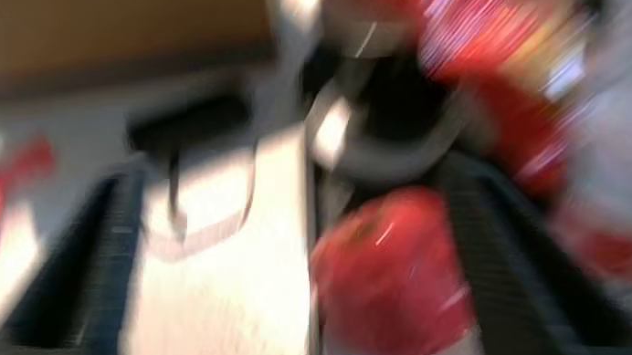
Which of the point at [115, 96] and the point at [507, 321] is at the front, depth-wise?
the point at [507, 321]
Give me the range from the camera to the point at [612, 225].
approx. 25.5 centimeters
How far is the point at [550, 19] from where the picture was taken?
approx. 35.6 centimeters
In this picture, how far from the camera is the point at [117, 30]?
approx. 47.9 centimeters
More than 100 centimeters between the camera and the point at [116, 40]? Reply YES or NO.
NO
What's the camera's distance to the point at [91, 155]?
approx. 46.1 centimeters
